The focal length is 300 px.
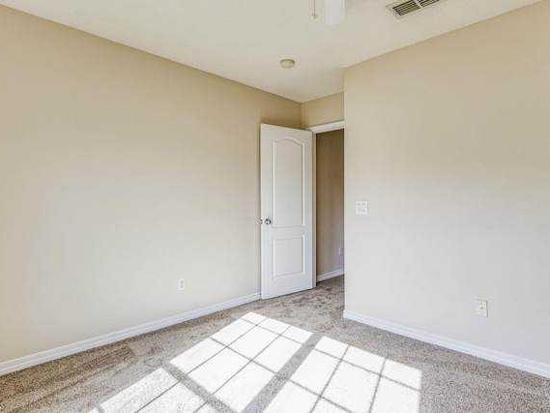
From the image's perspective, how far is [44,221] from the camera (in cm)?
227

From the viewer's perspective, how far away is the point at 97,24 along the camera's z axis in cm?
232

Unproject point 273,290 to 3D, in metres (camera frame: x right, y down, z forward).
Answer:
(-0.02, 1.03, 3.66)

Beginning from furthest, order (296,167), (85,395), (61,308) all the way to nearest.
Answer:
1. (296,167)
2. (61,308)
3. (85,395)

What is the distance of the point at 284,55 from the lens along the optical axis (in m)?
2.74

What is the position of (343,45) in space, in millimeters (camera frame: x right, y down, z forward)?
(596, -1385, 2553)

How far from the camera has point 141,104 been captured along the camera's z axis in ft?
8.95

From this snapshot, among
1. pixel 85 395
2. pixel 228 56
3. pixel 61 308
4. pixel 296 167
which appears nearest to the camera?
pixel 85 395

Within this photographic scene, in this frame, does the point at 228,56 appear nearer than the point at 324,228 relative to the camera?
Yes

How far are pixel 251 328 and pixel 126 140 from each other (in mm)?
2030

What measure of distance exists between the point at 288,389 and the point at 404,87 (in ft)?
8.36

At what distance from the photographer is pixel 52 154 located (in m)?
2.30

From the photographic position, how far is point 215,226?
325cm

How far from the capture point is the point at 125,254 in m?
2.64

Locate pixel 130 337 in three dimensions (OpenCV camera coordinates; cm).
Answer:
(-125, 114, 265)

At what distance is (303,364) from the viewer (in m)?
2.17

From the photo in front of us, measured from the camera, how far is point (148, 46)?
2.64 metres

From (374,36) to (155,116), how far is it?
204cm

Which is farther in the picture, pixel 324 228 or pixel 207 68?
pixel 324 228

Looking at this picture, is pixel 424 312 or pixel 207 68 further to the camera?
pixel 207 68

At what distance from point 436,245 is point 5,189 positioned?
3252 millimetres

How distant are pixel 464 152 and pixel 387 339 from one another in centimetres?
167

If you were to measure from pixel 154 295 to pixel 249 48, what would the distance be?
2404mm
